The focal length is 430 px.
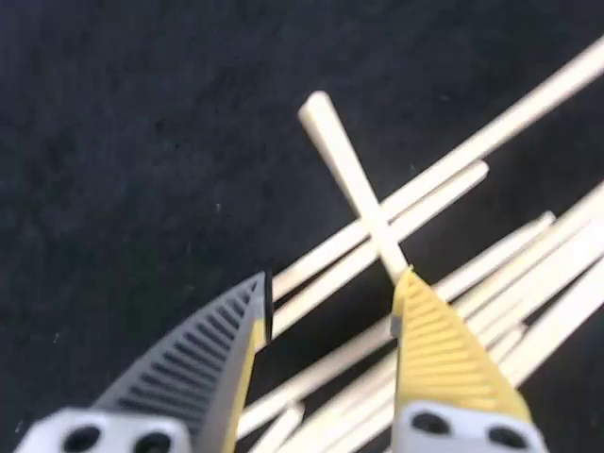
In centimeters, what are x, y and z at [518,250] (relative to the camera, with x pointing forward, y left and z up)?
(12.5, -6.6, -0.9)

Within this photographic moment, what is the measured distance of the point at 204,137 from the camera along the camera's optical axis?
4.25 inches

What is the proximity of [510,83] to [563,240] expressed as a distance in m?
0.049

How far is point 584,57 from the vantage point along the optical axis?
0.107 m

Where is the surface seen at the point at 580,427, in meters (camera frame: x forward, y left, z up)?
(0.148, -0.101, -0.072)

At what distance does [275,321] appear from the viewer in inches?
5.07

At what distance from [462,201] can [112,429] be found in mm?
99

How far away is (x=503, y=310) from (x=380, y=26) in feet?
0.293

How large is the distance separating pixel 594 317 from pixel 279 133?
0.111 m

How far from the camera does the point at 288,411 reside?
0.138 m

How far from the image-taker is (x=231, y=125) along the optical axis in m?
0.107

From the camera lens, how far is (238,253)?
120mm

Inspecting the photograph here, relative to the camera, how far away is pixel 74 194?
11.1 centimetres

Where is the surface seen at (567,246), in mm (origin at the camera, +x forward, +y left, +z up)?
(125, -80, -7)

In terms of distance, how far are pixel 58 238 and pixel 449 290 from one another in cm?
11.2

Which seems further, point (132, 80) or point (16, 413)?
point (16, 413)

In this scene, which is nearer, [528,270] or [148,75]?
[148,75]

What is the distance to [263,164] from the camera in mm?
112

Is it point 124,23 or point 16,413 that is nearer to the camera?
point 124,23

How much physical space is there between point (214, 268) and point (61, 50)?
0.065 meters

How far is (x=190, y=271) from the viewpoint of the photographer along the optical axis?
12.1 centimetres
